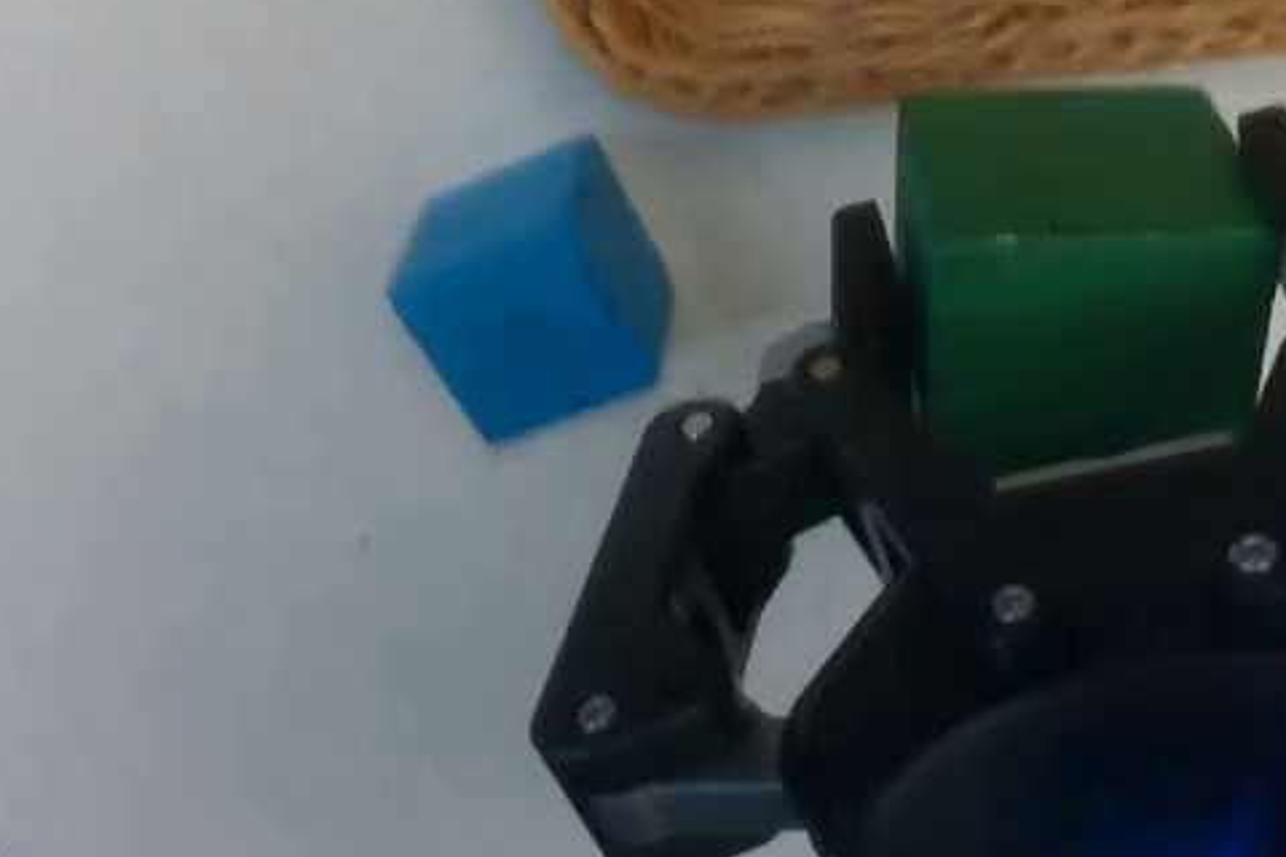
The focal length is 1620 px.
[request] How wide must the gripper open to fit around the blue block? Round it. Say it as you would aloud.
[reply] seven centimetres
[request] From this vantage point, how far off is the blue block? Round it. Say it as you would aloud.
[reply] thirty-eight centimetres
